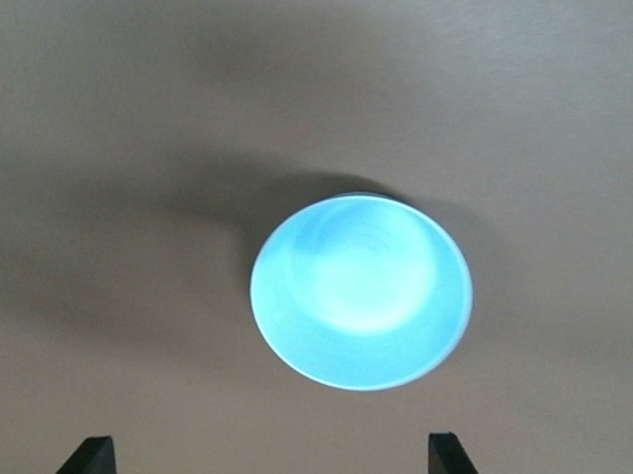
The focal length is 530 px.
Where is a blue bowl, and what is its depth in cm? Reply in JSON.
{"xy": [361, 287], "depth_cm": 33.0}
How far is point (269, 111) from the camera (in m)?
0.301
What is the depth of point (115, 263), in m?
0.350
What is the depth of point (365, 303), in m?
0.334
